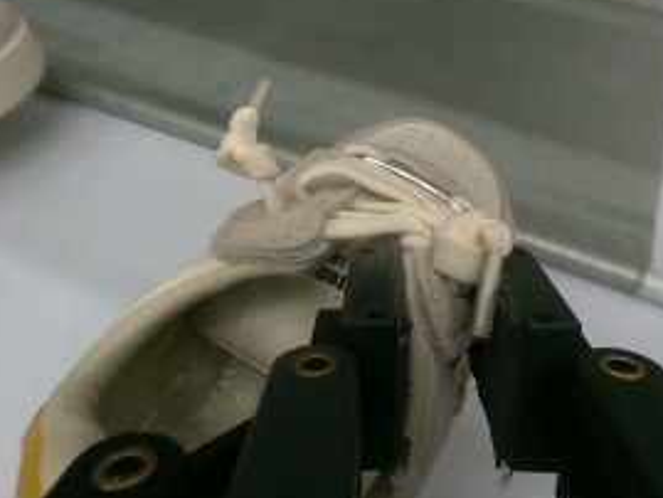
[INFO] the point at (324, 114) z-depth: 26.2 centimeters
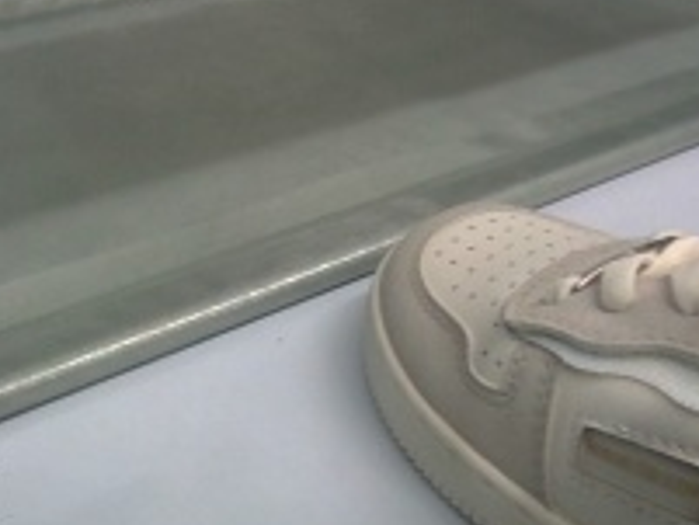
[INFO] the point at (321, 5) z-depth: 39.7 centimeters
